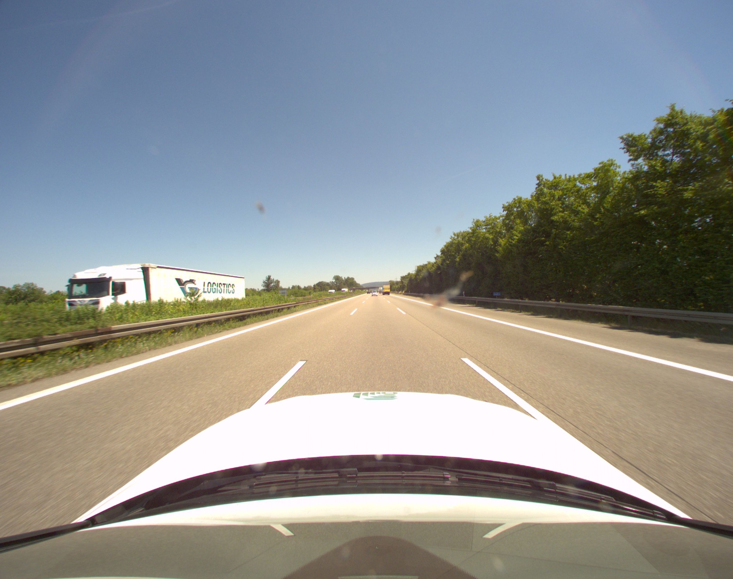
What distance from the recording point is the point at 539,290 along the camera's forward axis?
21620 mm

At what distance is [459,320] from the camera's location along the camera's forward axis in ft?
43.7

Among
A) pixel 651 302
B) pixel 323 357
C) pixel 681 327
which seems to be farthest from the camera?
pixel 651 302

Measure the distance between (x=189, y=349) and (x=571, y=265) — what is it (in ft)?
67.8

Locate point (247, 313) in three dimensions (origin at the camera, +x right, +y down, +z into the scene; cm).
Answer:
(-646, 131, 1431)

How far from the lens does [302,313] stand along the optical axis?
1890 centimetres

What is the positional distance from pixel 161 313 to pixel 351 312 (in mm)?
11561

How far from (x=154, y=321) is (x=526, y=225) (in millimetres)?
25600

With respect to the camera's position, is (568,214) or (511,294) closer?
(568,214)

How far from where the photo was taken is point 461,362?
19.2 feet

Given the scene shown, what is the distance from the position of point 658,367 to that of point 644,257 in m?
11.1

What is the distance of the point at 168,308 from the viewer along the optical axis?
10434mm

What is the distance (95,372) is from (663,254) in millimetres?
19103

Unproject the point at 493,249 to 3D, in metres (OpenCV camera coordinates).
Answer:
(12.41, -3.89, 27.91)

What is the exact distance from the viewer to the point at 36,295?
29.0 metres

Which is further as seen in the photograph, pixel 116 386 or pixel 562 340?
pixel 562 340

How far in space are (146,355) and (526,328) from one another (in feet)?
40.0

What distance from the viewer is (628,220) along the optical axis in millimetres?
13337

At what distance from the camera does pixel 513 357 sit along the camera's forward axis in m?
6.04

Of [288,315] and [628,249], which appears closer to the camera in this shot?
[628,249]

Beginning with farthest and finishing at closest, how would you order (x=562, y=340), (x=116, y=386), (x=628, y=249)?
(x=628, y=249) → (x=562, y=340) → (x=116, y=386)

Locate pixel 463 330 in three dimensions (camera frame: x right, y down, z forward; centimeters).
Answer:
(345, 156, 1030)

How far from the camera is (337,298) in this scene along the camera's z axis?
4877cm
